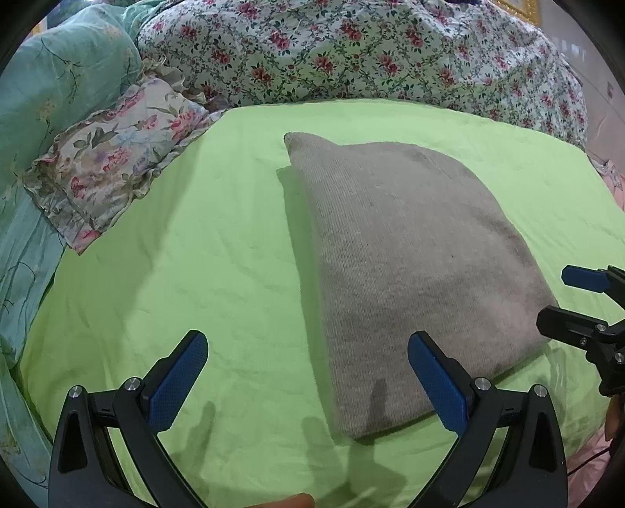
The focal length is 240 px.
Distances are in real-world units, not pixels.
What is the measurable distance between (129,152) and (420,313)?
50.3 centimetres

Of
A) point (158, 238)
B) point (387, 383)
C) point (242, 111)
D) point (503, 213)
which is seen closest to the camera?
point (387, 383)

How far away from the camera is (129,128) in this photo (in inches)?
12.46

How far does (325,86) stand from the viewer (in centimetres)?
44.2

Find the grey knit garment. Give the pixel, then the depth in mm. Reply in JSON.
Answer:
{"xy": [406, 250], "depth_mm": 160}

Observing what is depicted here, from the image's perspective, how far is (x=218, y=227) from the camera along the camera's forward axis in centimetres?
28.0

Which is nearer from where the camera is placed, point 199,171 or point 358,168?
point 358,168

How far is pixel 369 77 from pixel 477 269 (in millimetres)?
491

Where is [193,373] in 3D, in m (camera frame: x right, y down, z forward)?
(-0.052, 0.051, 0.090)

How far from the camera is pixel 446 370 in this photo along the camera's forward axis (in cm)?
7.3

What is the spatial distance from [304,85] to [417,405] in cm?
58.3

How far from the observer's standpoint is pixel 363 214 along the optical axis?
0.175 metres

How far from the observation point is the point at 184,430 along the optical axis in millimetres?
141

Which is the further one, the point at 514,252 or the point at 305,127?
the point at 305,127

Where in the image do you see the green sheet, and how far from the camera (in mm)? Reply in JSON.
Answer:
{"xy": [164, 250], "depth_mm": 268}

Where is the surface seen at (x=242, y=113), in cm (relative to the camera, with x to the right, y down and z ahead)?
(-14.4, -32.1, 44.1)

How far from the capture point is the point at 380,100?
1.455 feet

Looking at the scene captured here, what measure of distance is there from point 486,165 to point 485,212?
0.236 m

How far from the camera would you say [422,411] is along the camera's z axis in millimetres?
122
